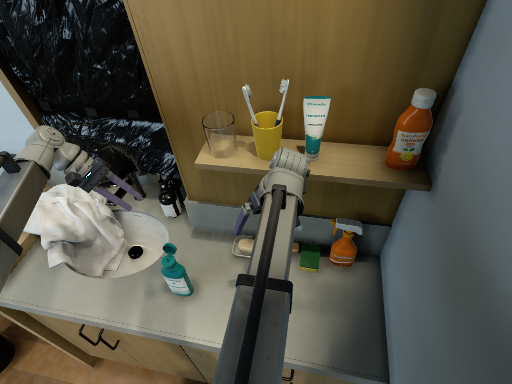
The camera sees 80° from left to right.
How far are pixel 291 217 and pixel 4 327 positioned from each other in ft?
7.294

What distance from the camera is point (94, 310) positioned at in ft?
3.307

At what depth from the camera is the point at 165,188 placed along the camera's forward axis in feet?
3.843

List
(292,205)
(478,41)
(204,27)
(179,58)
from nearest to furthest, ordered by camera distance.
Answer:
(292,205)
(478,41)
(204,27)
(179,58)

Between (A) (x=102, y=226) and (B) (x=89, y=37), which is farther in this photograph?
(A) (x=102, y=226)

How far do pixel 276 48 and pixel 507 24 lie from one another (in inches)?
15.38

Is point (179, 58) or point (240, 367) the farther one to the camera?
point (179, 58)

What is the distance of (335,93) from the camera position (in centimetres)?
69.7

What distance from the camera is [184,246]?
3.813 feet

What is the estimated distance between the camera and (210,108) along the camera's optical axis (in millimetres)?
798

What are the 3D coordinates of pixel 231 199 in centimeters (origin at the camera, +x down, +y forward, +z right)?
(2.6, 105.0, -8.5)

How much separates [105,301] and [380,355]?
88.3cm

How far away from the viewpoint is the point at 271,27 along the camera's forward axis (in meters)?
0.624

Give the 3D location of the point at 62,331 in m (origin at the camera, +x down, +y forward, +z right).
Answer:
(0.602, 1.312, -0.835)

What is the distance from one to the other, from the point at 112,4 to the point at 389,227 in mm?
1022

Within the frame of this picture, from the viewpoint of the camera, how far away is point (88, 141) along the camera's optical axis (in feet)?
3.869

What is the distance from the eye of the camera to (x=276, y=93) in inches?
28.65

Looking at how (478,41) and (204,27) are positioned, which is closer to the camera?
(478,41)

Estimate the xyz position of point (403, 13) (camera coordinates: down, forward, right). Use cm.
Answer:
(-32.9, 56.0, 27.2)

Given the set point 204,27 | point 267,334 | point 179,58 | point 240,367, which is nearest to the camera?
point 240,367

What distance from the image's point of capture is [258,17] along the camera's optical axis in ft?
2.019

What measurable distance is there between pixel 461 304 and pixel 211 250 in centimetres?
81.9

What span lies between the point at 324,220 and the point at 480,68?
1.963ft
